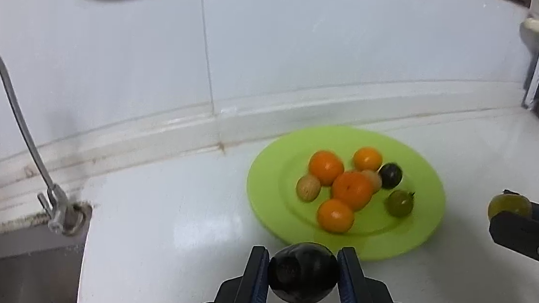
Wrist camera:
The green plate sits 273 mm from the camera.
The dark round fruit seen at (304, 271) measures 26 mm across.
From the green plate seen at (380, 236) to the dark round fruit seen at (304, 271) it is 185 mm.
